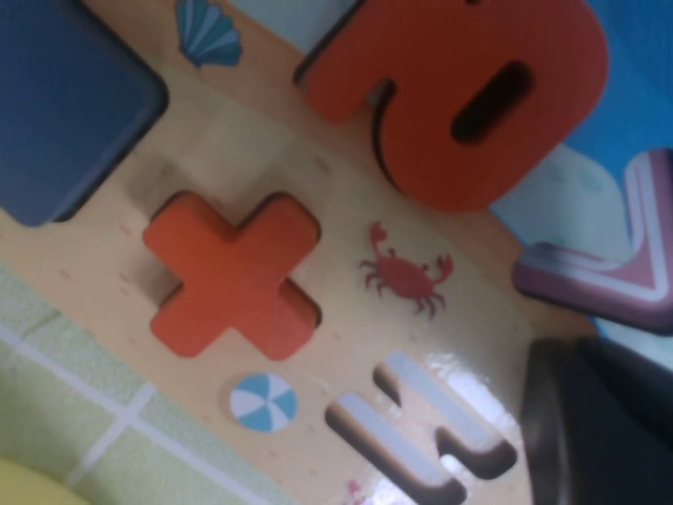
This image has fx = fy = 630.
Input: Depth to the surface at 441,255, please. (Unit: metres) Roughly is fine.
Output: 0.12 metres
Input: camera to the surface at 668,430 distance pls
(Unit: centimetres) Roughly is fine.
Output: 7 centimetres
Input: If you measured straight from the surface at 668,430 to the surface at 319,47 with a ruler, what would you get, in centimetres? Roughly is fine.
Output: 8 centimetres
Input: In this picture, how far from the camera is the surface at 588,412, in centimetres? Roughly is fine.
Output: 7 centimetres
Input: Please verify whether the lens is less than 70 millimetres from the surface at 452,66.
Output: no
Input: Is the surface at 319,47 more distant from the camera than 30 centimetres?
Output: no
